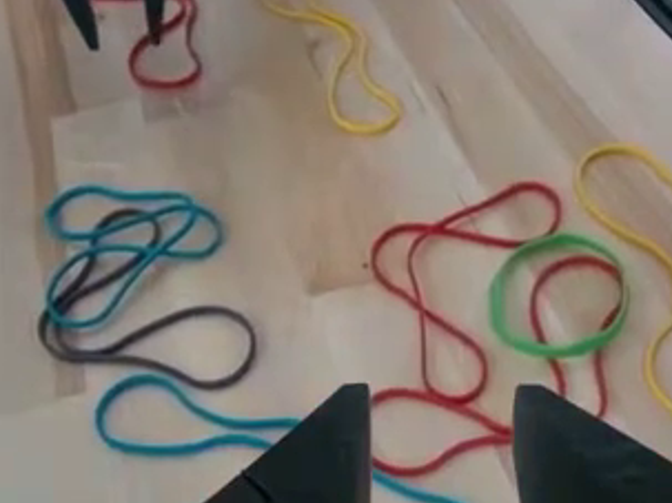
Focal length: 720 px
(1) Estimate how far from the lens point (12, 362) is. Answer in m. Reply in plain English.
Solution: The estimated depth of point (12, 362) from the camera is 0.272 m.
(2) What's the z-distance of point (338, 424) from the camera? Answer in m. Reply in plain English.
Solution: The camera sees point (338, 424) at a depth of 0.089 m.
(3) How far back from the lens is point (553, 67)? Answer in m. Reply in plain English.
Solution: Point (553, 67) appears at a camera distance of 0.366 m.
(4) Quick one: depth of point (47, 309)? Answer in m. Reply in plain English.
Solution: Point (47, 309) lies at roughly 0.285 m from the camera.
(5) Distance from point (209, 475) to point (338, 424)? Answer in m. Reply in plain English.
Solution: The direct distance between point (338, 424) and point (209, 475) works out to 0.168 m.
(6) Estimate the true distance between point (47, 309) and point (284, 357). Answer in m. Reply in plain English.
Solution: Point (47, 309) and point (284, 357) are 0.096 m apart.
